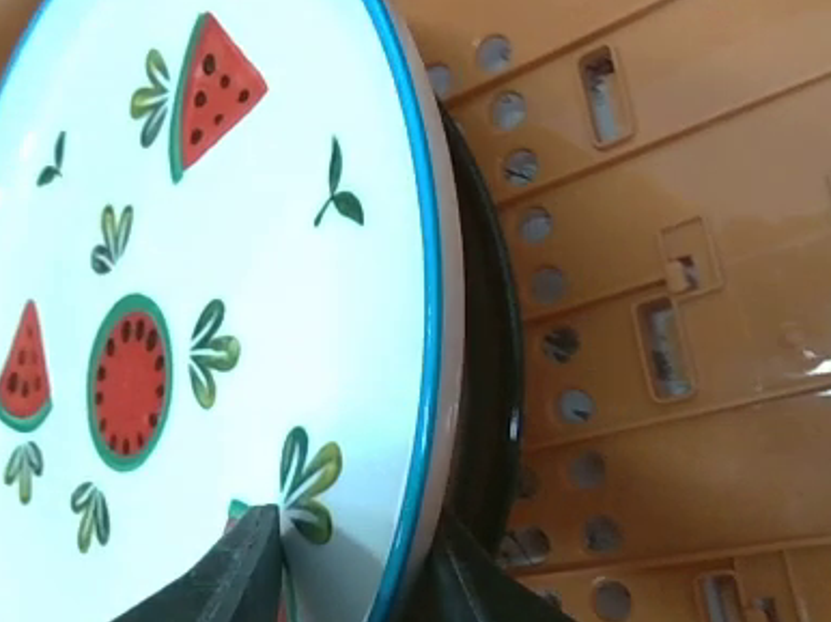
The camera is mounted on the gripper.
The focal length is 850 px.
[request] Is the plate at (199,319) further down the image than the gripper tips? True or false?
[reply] False
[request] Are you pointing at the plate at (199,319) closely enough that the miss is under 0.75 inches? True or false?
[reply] False
